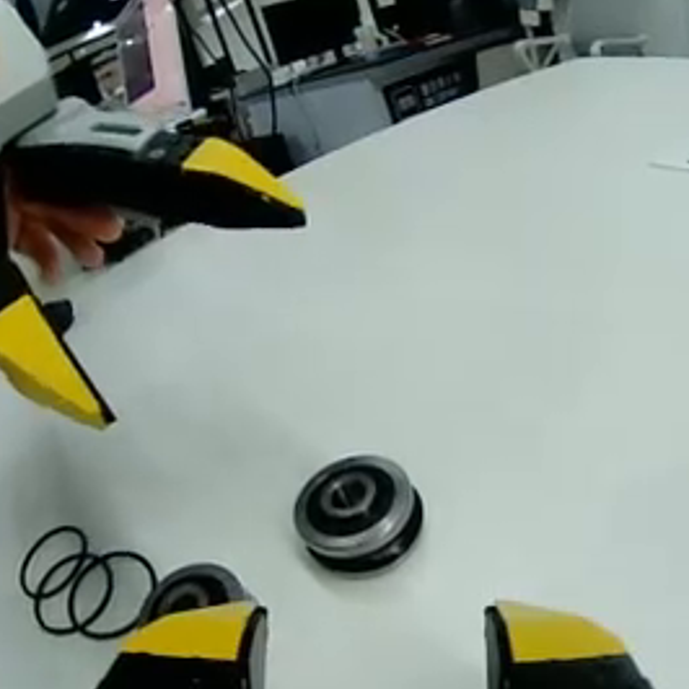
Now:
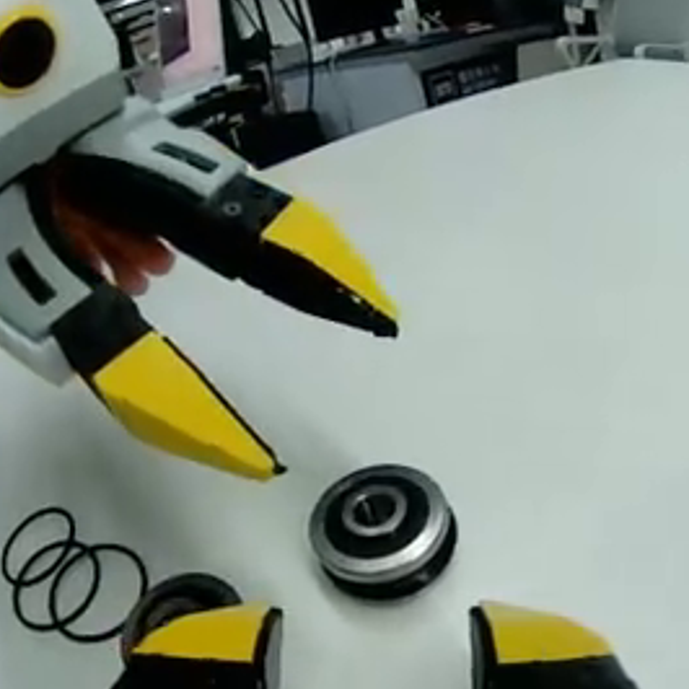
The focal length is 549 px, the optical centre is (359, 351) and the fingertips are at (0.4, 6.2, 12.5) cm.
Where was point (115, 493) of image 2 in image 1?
[119, 503]
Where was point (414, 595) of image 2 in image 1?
[389, 566]
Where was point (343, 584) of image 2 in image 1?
[323, 559]
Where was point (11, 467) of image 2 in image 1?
[20, 490]
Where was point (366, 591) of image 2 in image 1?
[344, 565]
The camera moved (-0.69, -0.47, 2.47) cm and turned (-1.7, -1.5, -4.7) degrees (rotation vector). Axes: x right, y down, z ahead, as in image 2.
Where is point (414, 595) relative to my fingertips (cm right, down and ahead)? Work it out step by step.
In image 1: (389, 566)
Lens distortion: too large to triangulate
Depth by eye ≈ 14.8 cm
Right of the camera ≈ 1.6 cm
Down from the camera ≈ 7.1 cm
Offset = (right, down, depth) - fingertips = (1.6, 7.1, 14.8) - (0.4, 6.2, 12.5) = (1.2, 0.9, 2.3) cm
Would closing now pinch that exact spot? no
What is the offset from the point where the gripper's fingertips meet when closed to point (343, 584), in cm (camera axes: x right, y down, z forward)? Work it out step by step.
In image 1: (323, 559)
Lens distortion: large, but it mostly cancels out here
With the camera's turn undone = (323, 559) rotated by (1.7, 1.5, 4.7) degrees = (322, 537)
Parallax in y = 537 - 584 = -47 px
Pixels from centre = 537 - 351 = 186 px
Depth = (focal length × move down - pixels from centre × move ahead) / parallax = (549 × (-0.47) - 186 × 2.47) / (-47) = (-258.03 - 459.42) / (-47) = -717.45 / (-47) = 15.3 cm
Right of the camera ≈ -0.5 cm
Down from the camera ≈ 6.9 cm
Offset = (right, down, depth) - fingertips = (-0.5, 6.9, 15.3) - (0.4, 6.2, 12.5) = (-0.9, 0.7, 2.8) cm
Would closing now pinch that exact spot? no
